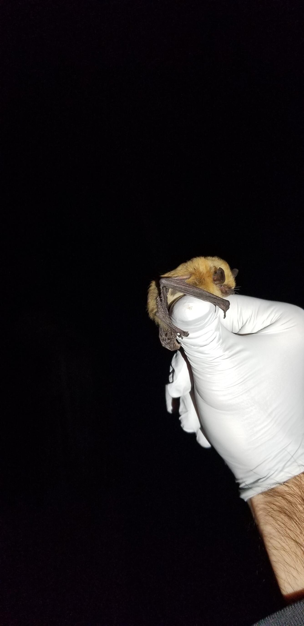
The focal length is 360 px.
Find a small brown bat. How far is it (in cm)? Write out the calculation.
Location: (189, 283)
Endpoints: (154, 320), (227, 263)
Apparent size = √((227 - 154)² + (320 - 263)²) = 93 px
Actual size ≈ 4.3 cm
Depth = focal length × actual size / apparent size = 360 × 4.3 / 93 = 16.6 cm
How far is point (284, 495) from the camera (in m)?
0.200
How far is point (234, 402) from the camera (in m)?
0.197
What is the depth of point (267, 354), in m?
0.199
